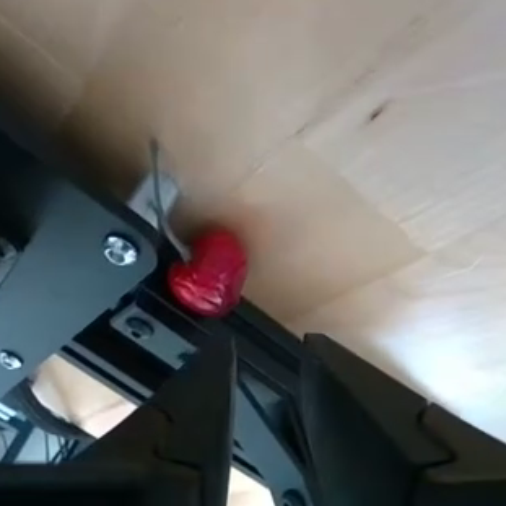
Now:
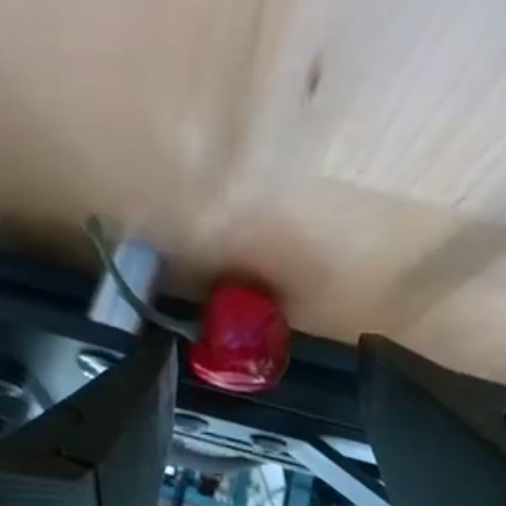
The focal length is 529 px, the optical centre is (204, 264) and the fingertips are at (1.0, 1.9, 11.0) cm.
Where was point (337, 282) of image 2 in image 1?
[289, 257]
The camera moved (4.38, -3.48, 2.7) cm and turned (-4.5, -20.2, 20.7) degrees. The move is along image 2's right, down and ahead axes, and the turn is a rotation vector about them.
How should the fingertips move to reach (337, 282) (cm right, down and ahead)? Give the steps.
Match in image 1: (289, 257)
Lens distortion: small
Without the rotation = (289, 257) rotated by (4.5, 20.2, -20.7) degrees = (480, 142)
Shift in x = 480 - 337 = 143 px
Pixels from centre = 480 - 204 = 276 px
Depth = (focal length × move right - pixels from centre × move ahead) / shift = (529 × 4.38 - 276 × 2.7) / 143 = (2317.02 - 745.2) / 143 = 1571.82 / 143 = 11.0 cm
Right of the camera = (x - centre x) × depth / focal length = (337 - 204) × 11.0 / 529 = 2.8 cm
Down from the camera = (y - centre y) × depth / focal length = (282 - 264) × 11.0 / 529 = 0.4 cm
Offset = (right, down, depth) - fingertips = (2.8, 0.4, 11.0) - (1.0, 1.9, 11.0) = (1.8, -1.5, 0.0) cm
Between the fingers? maybe
